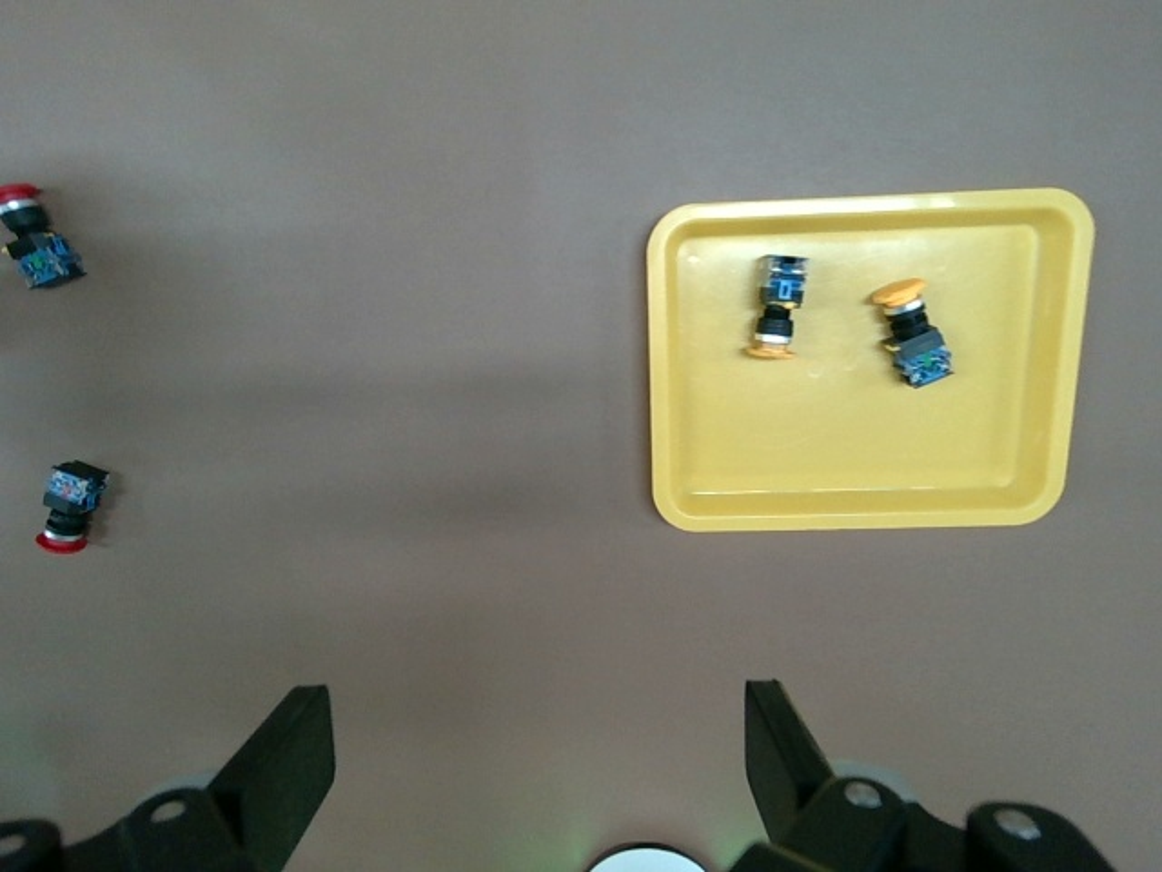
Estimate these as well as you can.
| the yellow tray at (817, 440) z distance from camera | 59.4 cm. |
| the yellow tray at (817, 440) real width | 33.5 cm. |
